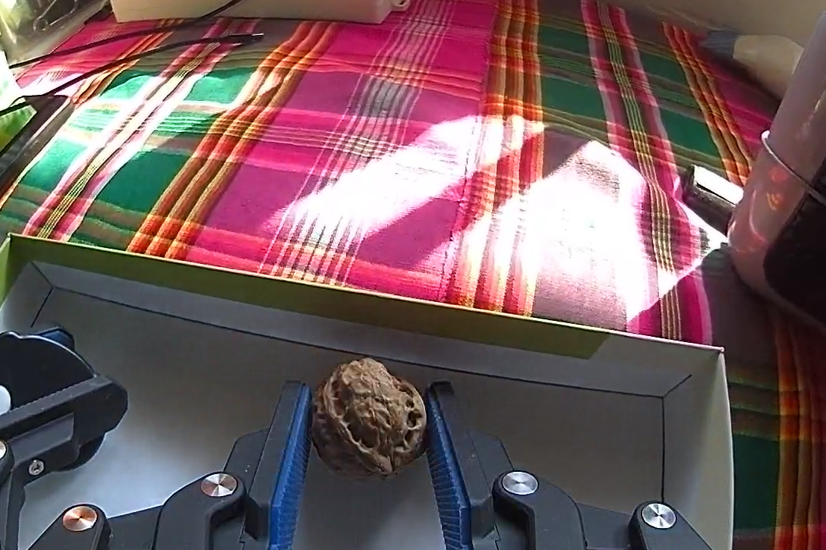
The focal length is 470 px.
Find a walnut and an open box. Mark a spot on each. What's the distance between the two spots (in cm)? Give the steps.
Walnut: pixel (367, 419), depth ~ 10.1 cm
Open box: pixel (698, 377), depth ~ 10.6 cm
Difference in the image plane ~ 9.4 cm
Depth difference = 10.6 - 10.1 = 0.5 cm
Distance = sqrt(difference in the image plane**2 + depth difference**2) = sqrt(9.4**2 + 0.5**2) = 9.4 cm
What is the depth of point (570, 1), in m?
0.309
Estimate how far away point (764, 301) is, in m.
0.144
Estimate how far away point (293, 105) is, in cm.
22.4
